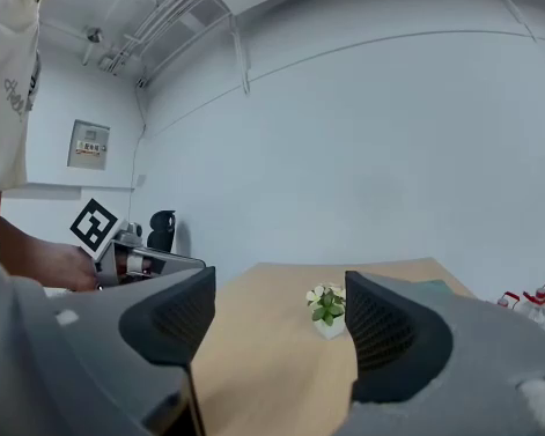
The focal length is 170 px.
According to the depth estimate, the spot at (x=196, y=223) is 4.8 feet from the camera.
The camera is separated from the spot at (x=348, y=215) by 3.0 feet.
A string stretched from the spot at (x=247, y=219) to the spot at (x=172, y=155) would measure 3.6 feet.
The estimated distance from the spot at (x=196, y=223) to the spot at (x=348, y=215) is 4.0 feet.
